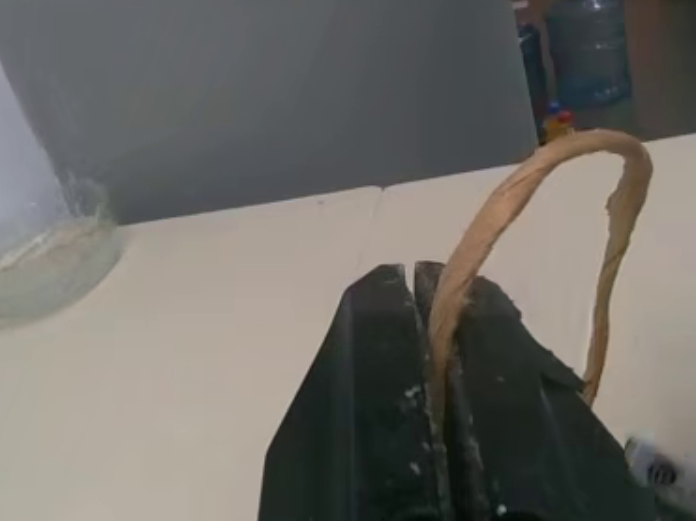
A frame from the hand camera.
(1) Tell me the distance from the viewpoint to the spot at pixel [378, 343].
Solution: roughly 7.1 cm
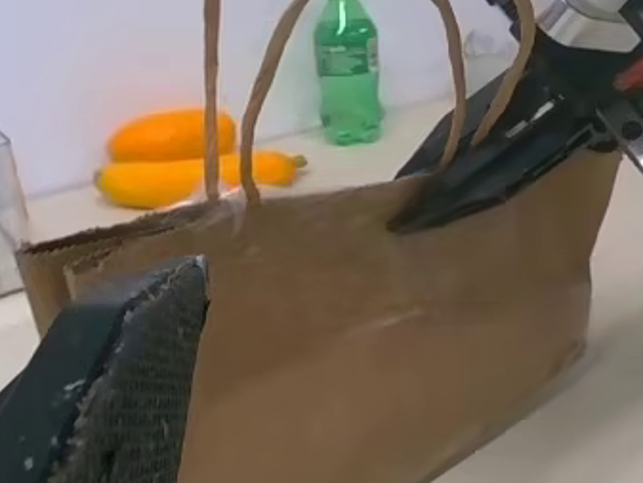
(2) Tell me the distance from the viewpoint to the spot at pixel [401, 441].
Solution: roughly 28.0 cm
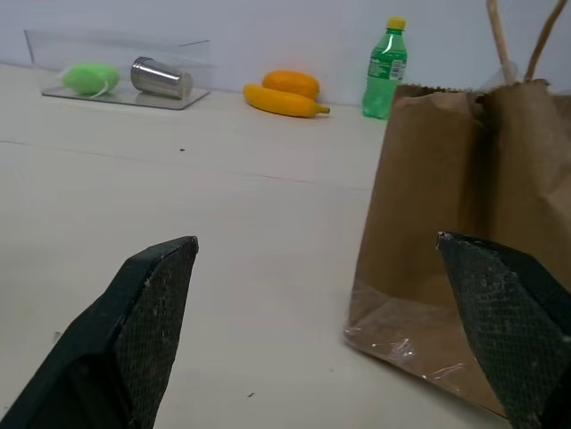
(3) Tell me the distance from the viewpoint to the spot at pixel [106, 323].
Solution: roughly 6.1 cm
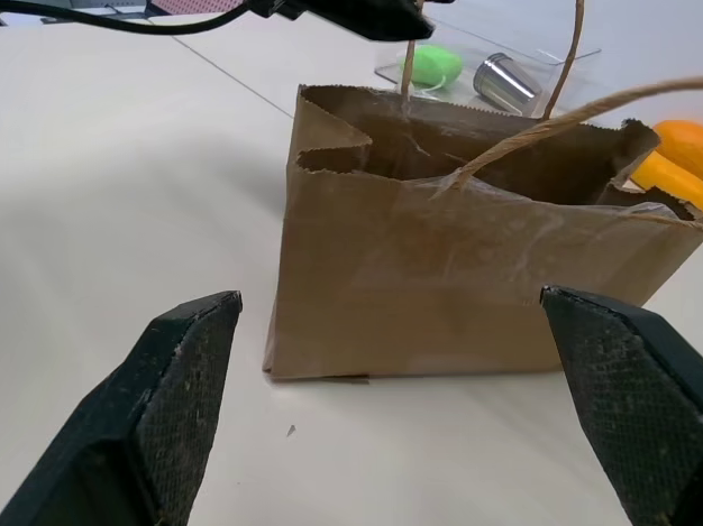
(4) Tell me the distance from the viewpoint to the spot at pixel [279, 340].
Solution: roughly 21.4 cm
